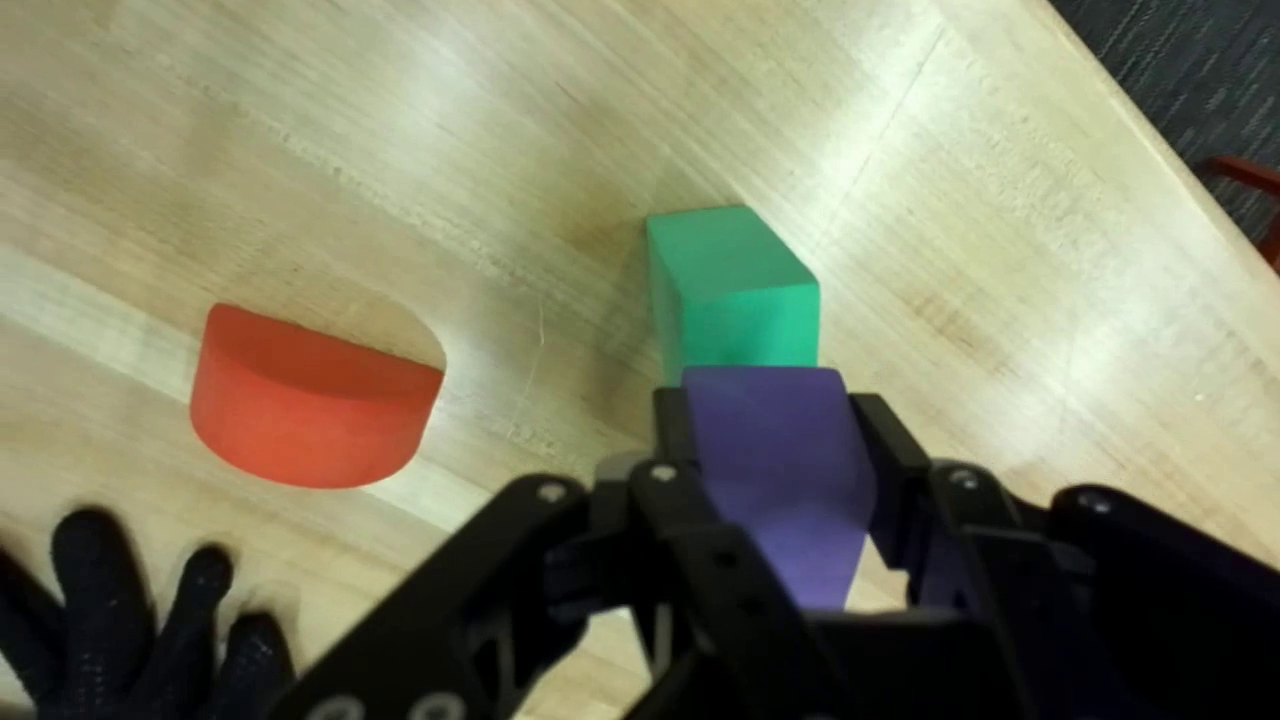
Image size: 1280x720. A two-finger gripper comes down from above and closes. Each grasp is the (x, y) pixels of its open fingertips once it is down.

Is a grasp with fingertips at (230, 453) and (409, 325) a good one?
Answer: Yes

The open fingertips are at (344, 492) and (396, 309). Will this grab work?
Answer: Yes

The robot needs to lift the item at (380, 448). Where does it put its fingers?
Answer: [[186, 417], [375, 322]]

